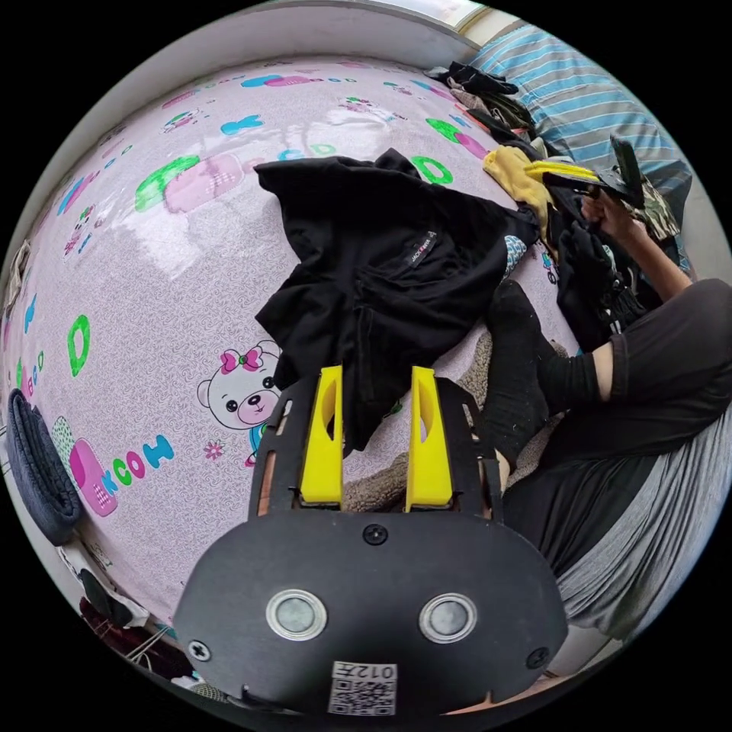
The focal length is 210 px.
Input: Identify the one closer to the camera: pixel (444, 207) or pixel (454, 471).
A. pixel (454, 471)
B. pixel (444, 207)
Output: A. pixel (454, 471)
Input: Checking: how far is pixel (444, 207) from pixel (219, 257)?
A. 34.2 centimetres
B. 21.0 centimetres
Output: A. 34.2 centimetres
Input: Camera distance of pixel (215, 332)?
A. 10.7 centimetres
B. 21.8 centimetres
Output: B. 21.8 centimetres
